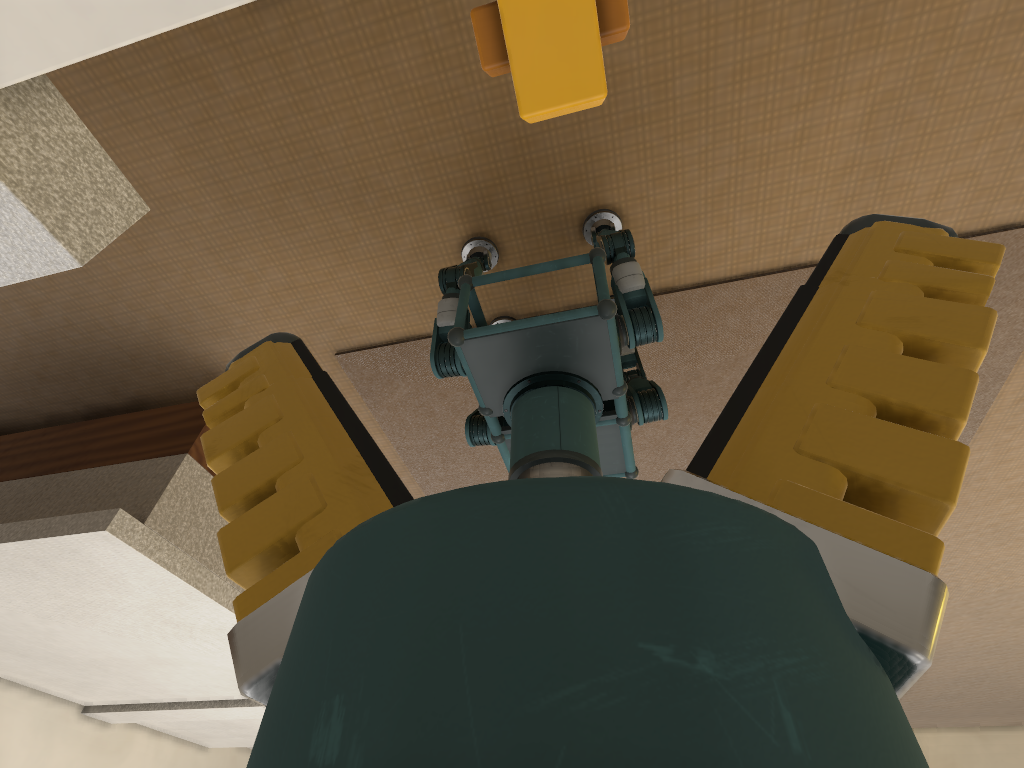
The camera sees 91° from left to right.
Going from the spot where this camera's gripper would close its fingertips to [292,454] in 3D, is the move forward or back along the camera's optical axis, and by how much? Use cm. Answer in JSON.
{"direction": "back", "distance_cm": 3.4}

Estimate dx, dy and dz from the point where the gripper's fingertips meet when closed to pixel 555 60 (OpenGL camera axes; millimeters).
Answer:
(6, 108, -69)

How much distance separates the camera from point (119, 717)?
228.0cm

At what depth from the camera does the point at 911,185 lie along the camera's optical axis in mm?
1171

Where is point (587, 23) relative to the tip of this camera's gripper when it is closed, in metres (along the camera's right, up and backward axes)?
(0.017, 0.117, -0.063)

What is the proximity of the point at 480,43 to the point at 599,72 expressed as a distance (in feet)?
0.171

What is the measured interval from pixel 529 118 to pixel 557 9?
3.6 cm

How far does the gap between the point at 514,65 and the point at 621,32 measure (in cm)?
4.6

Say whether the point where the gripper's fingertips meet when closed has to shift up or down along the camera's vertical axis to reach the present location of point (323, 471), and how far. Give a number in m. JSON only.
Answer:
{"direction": "down", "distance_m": 0.025}

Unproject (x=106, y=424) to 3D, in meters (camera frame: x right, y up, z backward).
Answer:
(-1.293, -0.129, -1.614)

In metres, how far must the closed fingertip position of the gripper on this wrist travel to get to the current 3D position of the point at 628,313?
0.871

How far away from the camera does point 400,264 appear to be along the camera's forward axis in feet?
4.451

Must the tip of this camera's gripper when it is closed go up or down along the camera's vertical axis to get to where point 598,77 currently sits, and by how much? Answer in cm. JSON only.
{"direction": "up", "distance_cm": 10.2}

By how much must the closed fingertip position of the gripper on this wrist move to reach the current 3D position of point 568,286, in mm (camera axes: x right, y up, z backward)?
(146, 256, -1272)

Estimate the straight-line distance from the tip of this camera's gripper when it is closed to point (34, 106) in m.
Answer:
0.656

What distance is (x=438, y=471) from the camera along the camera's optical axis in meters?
1.975

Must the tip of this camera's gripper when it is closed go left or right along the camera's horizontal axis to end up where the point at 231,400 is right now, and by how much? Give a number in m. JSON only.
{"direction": "left", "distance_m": 0.065}

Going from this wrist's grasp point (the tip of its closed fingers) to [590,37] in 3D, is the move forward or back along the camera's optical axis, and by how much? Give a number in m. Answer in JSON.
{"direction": "forward", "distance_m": 0.065}

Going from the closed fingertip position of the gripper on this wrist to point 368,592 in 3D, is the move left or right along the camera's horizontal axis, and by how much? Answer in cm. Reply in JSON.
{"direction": "left", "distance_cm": 2.2}

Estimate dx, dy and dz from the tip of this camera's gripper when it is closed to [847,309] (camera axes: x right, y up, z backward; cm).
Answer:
(4.1, 0.0, 4.1)
